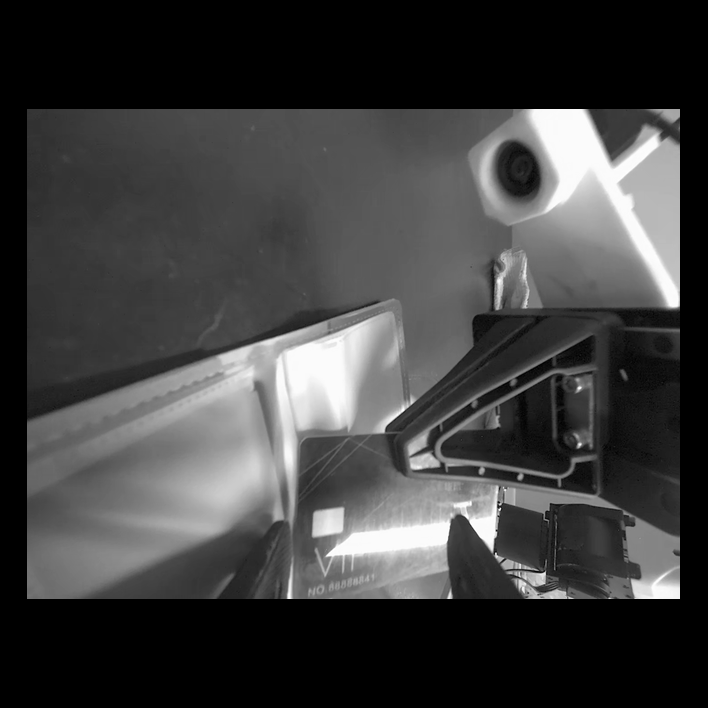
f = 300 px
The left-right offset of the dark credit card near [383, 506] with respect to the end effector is 8 mm right.
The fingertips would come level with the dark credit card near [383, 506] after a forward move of 15 mm.
